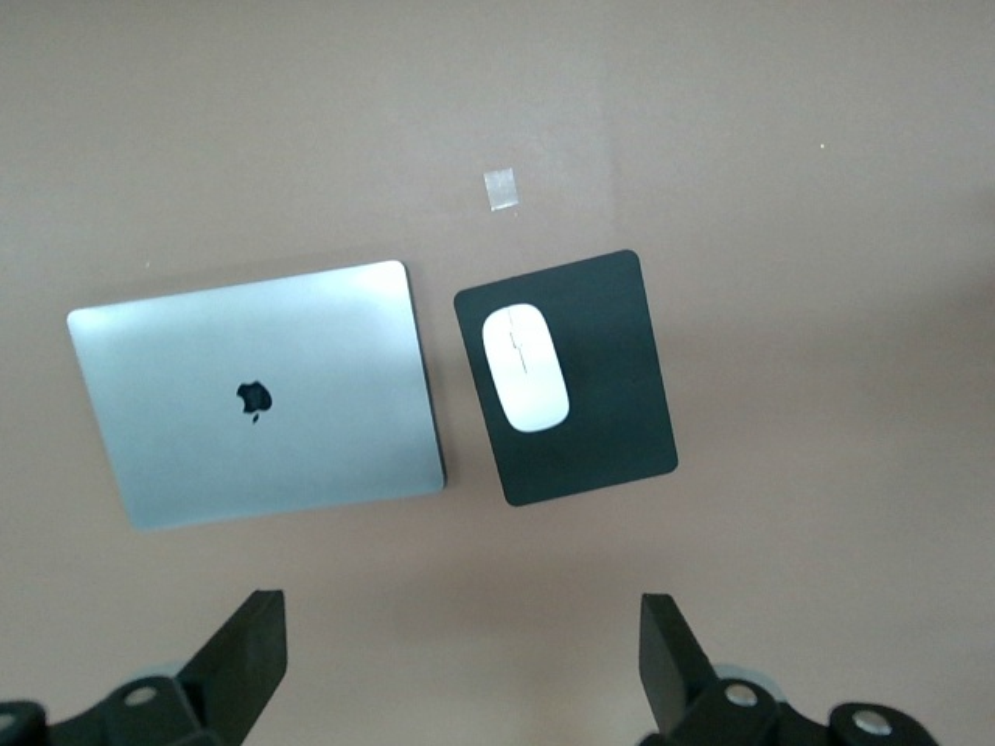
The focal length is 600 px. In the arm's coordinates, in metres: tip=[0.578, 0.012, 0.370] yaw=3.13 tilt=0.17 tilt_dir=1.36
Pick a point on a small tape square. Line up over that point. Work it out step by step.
Small tape square: at (502, 187)
Where the gripper would land: (504, 344)
Gap right in the image ≈ 0.000 m
Gap up in the image ≈ 0.132 m
Image right, in the arm's axes = (cos(yaw), sin(yaw)) = (cos(3.13), sin(3.13)) = (-1.000, 0.012)
Image up, in the arm's axes = (-sin(yaw), cos(yaw)) = (-0.012, -1.000)
Move = gap right × image right + gap up × image up = 0.000 × (-1.000, 0.012) + 0.132 × (-0.012, -1.000) = (-0.002, -0.132) m
New position = tip + move = (0.578, 0.012) + (-0.002, -0.132) = (0.576, -0.120) m
Distance to move = √((-0.002)² + (-0.132)²) = 0.132 m
Already lined up (within 0.02 m)? 0.132 ≥ 0.02, so no
